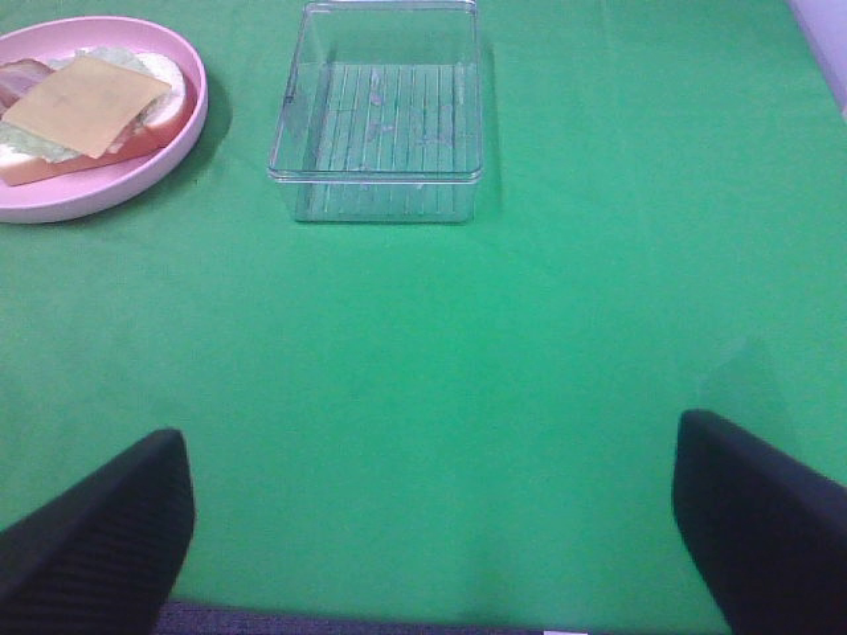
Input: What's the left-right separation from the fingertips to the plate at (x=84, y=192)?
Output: 8.8 inches to the left.
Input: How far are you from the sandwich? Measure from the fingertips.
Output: Approx. 17.3 inches.
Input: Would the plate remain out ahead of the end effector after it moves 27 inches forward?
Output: No.
